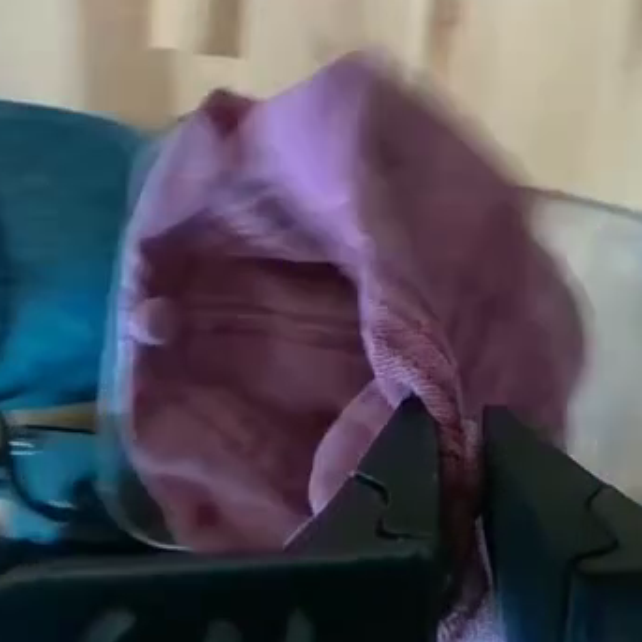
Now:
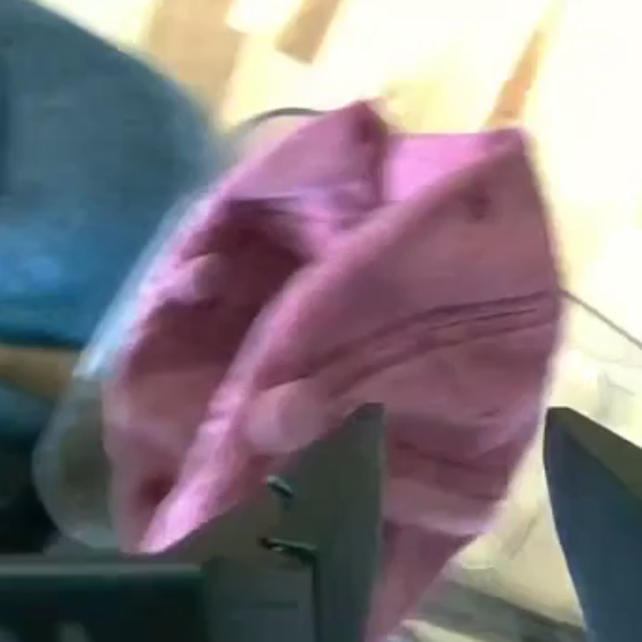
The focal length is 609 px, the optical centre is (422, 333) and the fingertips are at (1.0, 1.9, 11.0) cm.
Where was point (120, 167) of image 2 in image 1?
[103, 219]
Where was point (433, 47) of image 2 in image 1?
out of view
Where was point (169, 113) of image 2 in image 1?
[132, 154]
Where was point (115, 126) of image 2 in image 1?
[87, 184]
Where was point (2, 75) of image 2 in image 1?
out of view
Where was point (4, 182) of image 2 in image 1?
[12, 270]
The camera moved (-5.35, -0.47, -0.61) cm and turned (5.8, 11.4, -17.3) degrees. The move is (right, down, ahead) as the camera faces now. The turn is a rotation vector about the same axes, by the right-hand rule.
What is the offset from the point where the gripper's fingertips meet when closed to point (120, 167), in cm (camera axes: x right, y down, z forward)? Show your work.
Same point in image 1: (103, 219)
Lens distortion: small
Corrected for the turn = (103, 219) rotated by (-5.8, -11.4, 17.3) degrees = (-12, 153)
Parallax in x = -12 - 120 = -132 px
Pixels from centre = -12 - 422 = -434 px
Depth = (focal length * move right - pixels from centre * move ahead) / parallax = (609 * (-5.35) - (-434) * (-0.61)) / (-132) = (-3258.15 - 264.74) / (-132) = -3522.89 / (-132) = 26.7 cm
Right of the camera ~ -13.4 cm
Down from the camera ~ -7.4 cm
Offset = (right, down, depth) - fingertips = (-13.4, -7.4, 26.7) - (1.0, 1.9, 11.0) = (-14.4, -9.3, 15.7) cm
Would the fingertips close on that exact spot? no
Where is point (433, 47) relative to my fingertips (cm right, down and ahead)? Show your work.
Same point in image 1: out of view, so can't triangulate
Depth ~ 31.7 cm
Right of the camera = (x - centre x) * depth / focal length = (433 - 422) * 31.7 / 609 = 0.6 cm
Down from the camera = (y - centre y) * depth / focal length = (47 - 333) * 31.7 / 609 = -14.9 cm
Offset = (right, down, depth) - fingertips = (0.6, -14.9, 31.7) - (1.0, 1.9, 11.0) = (-0.4, -16.8, 20.7) cm
Would the fingertips close on that exact spot? no
